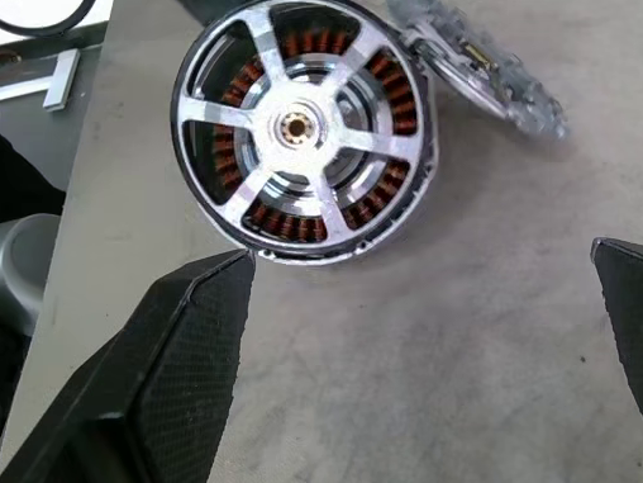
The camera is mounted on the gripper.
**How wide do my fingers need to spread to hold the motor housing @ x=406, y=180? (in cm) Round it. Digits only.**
8

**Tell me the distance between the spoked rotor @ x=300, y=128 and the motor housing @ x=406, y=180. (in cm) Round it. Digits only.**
4

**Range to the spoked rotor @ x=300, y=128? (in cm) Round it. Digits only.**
16

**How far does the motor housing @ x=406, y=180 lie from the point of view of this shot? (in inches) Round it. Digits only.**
6

